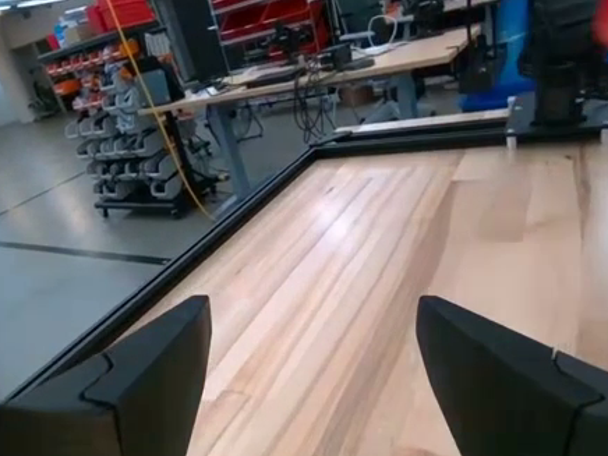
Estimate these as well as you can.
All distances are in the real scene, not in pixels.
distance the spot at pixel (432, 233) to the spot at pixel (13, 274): 348 centimetres
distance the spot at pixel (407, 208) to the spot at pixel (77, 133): 373 centimetres
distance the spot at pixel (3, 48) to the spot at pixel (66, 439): 705 centimetres
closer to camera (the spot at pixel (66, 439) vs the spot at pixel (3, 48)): the spot at pixel (66, 439)
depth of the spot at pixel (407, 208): 56 centimetres
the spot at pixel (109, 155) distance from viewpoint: 349 centimetres
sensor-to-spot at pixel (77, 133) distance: 362 centimetres
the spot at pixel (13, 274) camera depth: 313 centimetres
